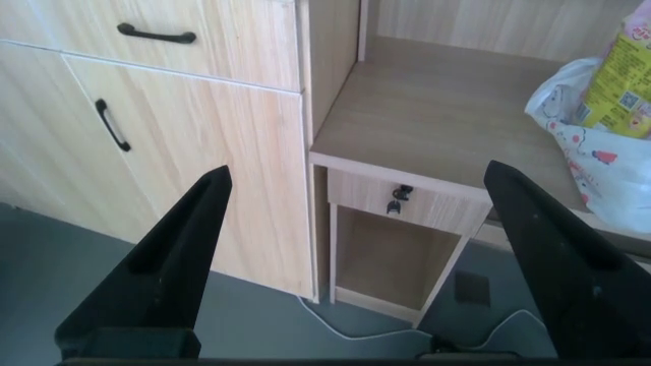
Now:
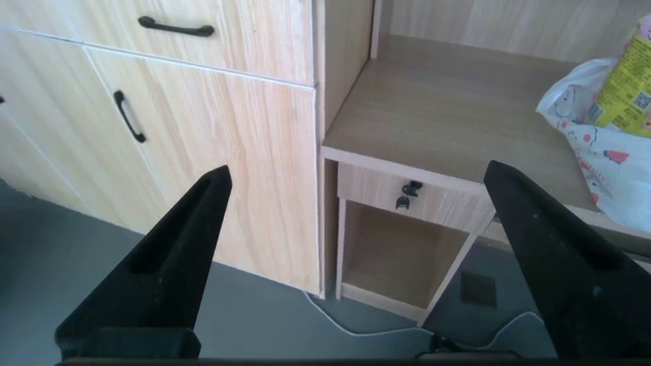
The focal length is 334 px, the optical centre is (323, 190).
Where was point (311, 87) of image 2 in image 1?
[298, 93]
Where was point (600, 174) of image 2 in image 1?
[589, 174]
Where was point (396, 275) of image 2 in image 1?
[389, 277]
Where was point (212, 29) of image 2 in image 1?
[193, 36]
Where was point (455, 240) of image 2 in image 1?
[447, 242]
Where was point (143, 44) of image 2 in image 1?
[124, 51]
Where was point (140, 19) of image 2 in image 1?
[120, 27]
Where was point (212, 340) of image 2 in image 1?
[205, 349]
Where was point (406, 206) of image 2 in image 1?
[397, 211]
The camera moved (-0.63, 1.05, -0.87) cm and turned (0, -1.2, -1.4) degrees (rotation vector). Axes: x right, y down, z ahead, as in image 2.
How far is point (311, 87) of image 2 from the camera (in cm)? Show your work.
In image 1: (298, 93)
Lens distortion: small
With the camera's turn undone = (298, 93) rotated by (0, 1.2, 1.4) degrees = (307, 93)
Parallax in y = 93 - 87 = 6 px, too small to triangulate
Depth ≈ 48.9 cm
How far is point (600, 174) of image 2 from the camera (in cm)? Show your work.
In image 1: (589, 174)
Lens distortion: small
With the camera's turn undone = (589, 174) rotated by (0, 1.2, 1.4) degrees = (601, 180)
Parallax in y = 180 - 174 = 6 px, too small to triangulate
Depth ≈ 47.5 cm
